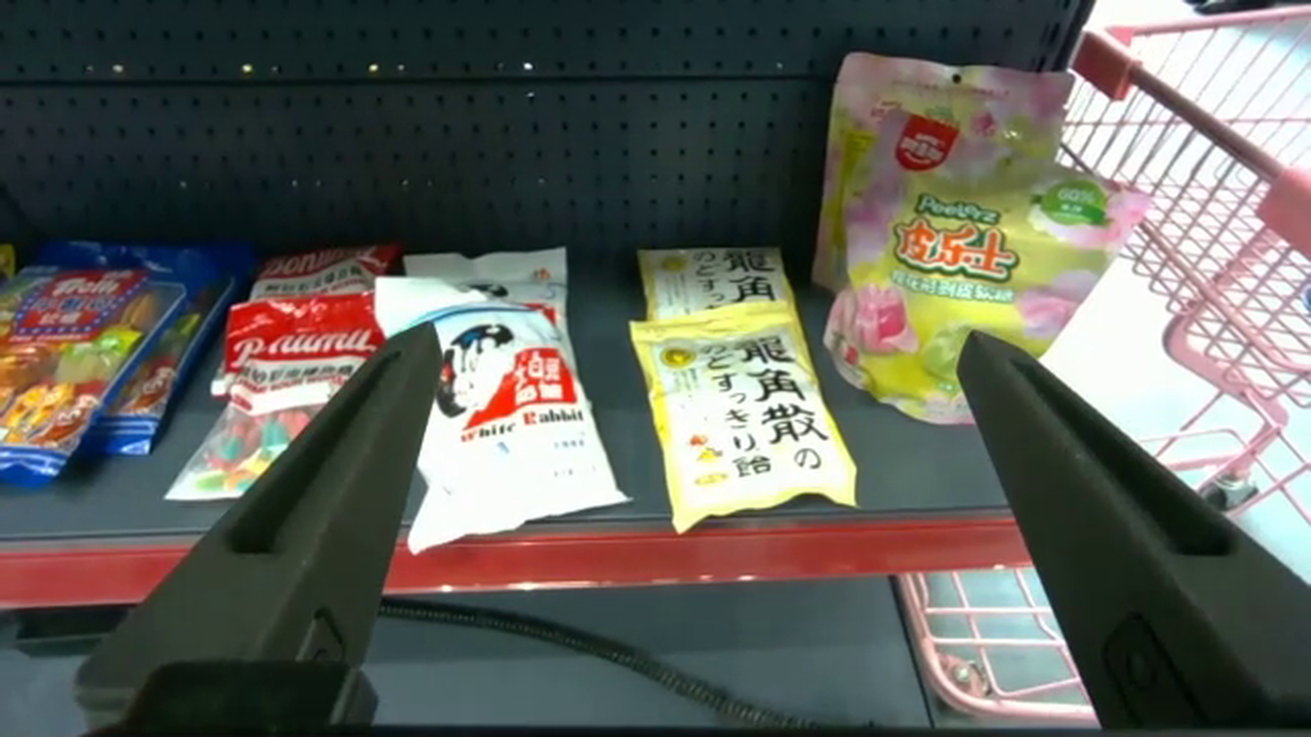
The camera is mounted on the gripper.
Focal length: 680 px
The pink-green bag located at 953,246 appears at a camera distance of 41.2 centimeters.
Measured across, the yellow bag located at 738,420 comes to 11.3 centimeters.
From the lens, the yellow bag located at 738,420 is about 44.7 centimeters away.
